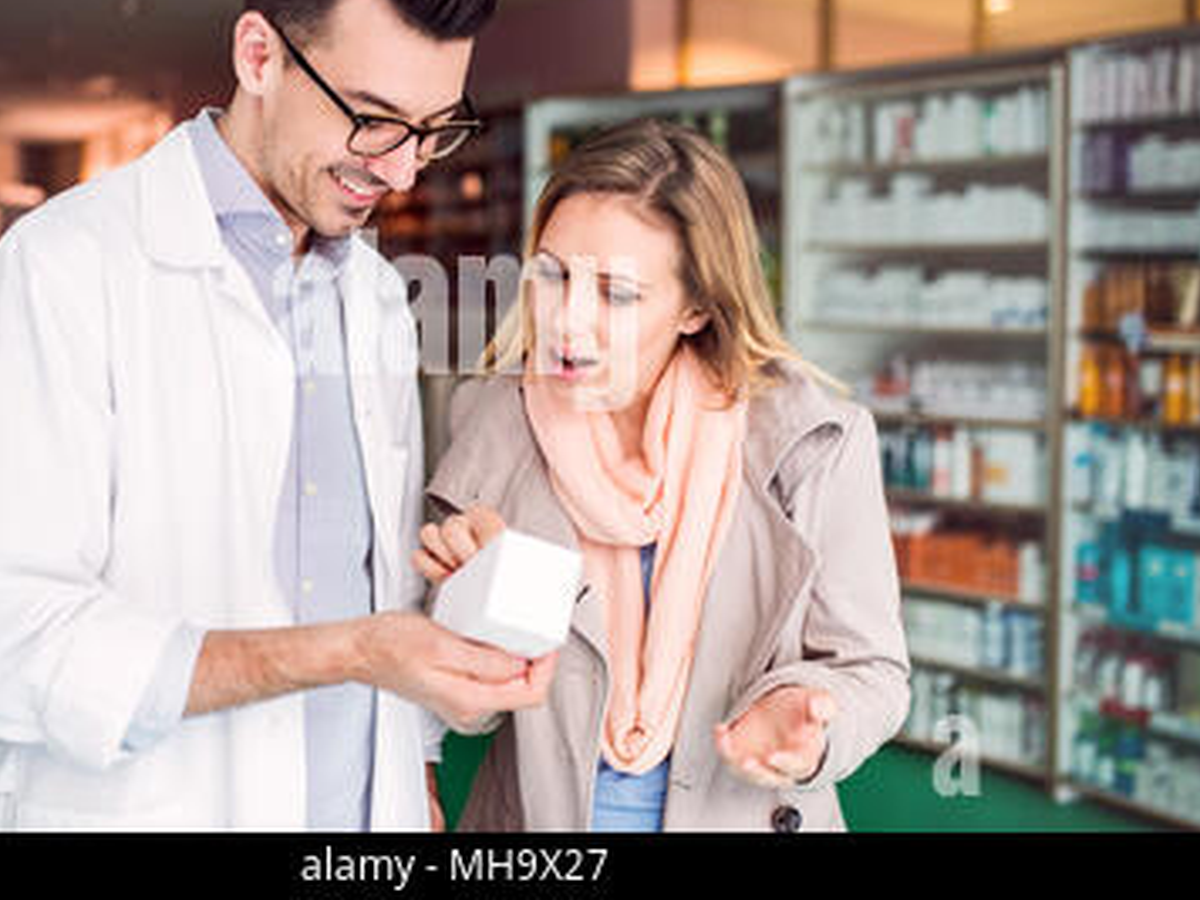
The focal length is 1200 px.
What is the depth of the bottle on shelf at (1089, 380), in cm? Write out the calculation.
Endpoints: (1090, 344), (1088, 416)
Physical size ~ 21.8 cm
Size in the image = sqrt((1090 - 1088)**2 + (416 - 344)**2) = 72 px
Depth = focal length * physical size / size in the image = 1200 * 21.8 / 72 = 363.3 cm
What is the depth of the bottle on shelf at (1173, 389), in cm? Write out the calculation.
Endpoints: (1174, 353), (1174, 425)
Physical size ~ 20.2 cm
Size in the image = 425 - 353 = 72 px
Depth = focal length * physical size / size in the image = 1200 * 20.2 / 72 = 336.7 cm
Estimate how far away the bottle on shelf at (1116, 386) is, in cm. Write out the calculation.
Endpoints: (1117, 346), (1117, 419)
Physical size ~ 21.4 cm
Size in the image = 419 - 346 = 73 px
Depth = focal length * physical size / size in the image = 1200 * 21.4 / 73 = 351.8 cm
